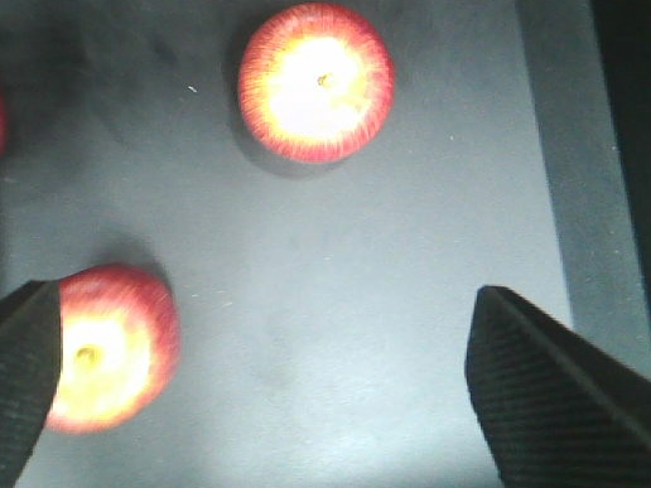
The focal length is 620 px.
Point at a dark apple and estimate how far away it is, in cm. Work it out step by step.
Pixel: (116, 307)
Opposite edges: (108, 427), (124, 266)
Span in pixels = sqrt((124 - 108)**2 + (427 - 266)**2) = 162 px
Actual span ~ 7.2 cm
Distance = focal length * actual span / span in pixels = 620 * 7.2 / 162 = 27.6 cm
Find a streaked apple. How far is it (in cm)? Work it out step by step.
Pixel: (316, 72)
Opposite edges: (316, 3), (316, 162)
Span in pixels = 162 - 3 = 159 px
Actual span ~ 7.8 cm
Distance = focal length * actual span / span in pixels = 620 * 7.8 / 159 = 30.4 cm
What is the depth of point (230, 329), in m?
0.345
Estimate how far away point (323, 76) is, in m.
0.294
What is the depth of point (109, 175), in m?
0.351
